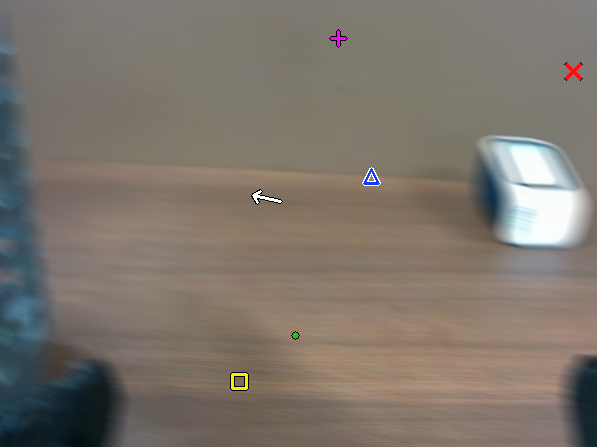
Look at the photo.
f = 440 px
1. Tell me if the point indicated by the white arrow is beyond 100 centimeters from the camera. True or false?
False
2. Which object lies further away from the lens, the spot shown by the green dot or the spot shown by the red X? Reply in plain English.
The spot shown by the red X sits farther back.
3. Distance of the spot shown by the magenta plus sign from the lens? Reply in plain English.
Roughly 53.8 centimeters from the viewpoint.
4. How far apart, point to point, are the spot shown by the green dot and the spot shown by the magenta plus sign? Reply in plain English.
Roughly 37.1 centimeters.
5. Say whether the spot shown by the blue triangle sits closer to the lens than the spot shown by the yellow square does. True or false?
False
